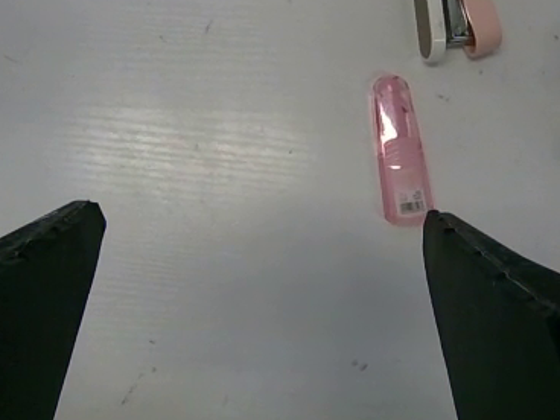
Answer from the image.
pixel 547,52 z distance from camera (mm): 342
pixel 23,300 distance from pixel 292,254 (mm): 240
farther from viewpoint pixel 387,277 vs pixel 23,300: pixel 387,277
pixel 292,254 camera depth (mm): 343
